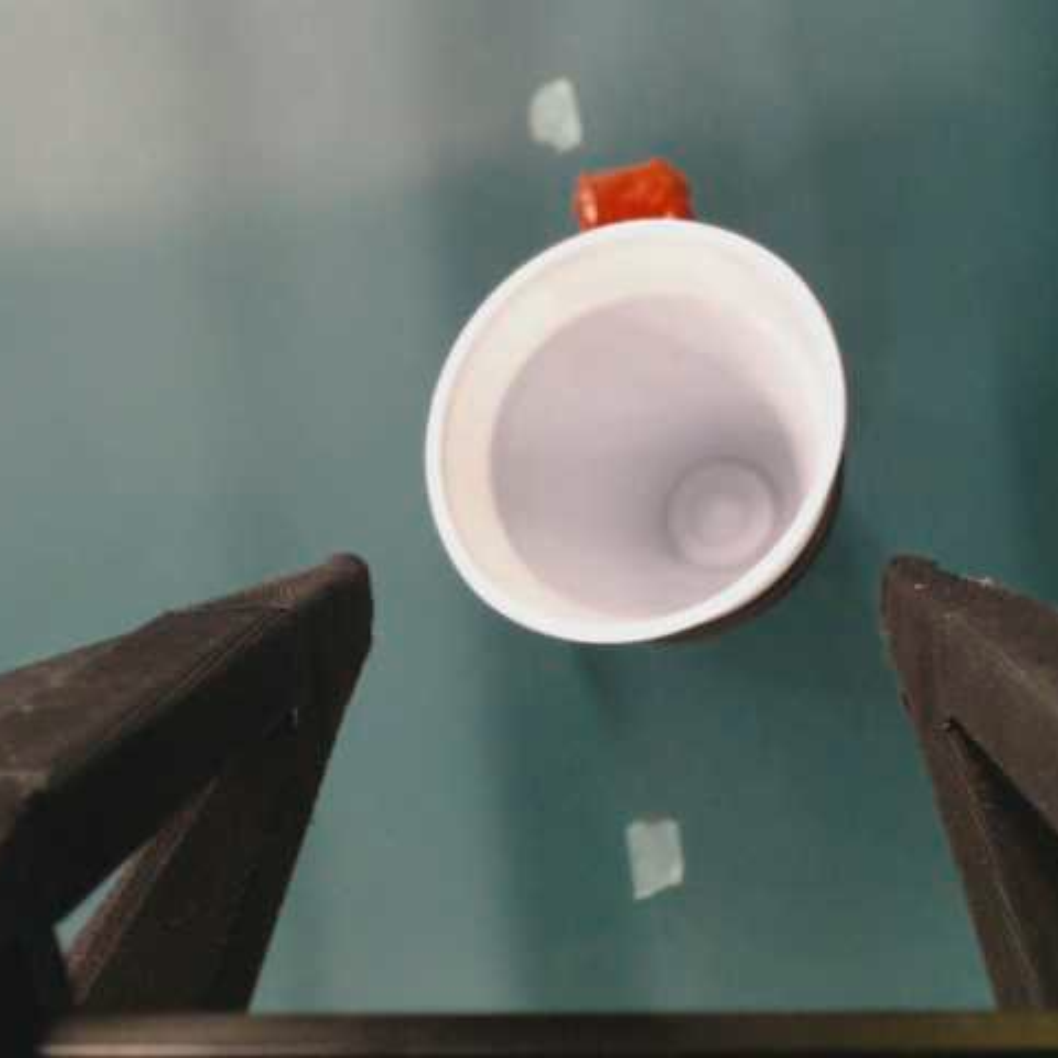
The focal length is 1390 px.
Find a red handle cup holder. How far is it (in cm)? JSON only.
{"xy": [633, 192], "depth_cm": 26.8}
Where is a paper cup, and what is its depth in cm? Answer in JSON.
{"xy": [640, 430], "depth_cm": 29.9}
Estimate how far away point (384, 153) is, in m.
0.335
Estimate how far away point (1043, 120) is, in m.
0.332
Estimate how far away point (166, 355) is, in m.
0.333
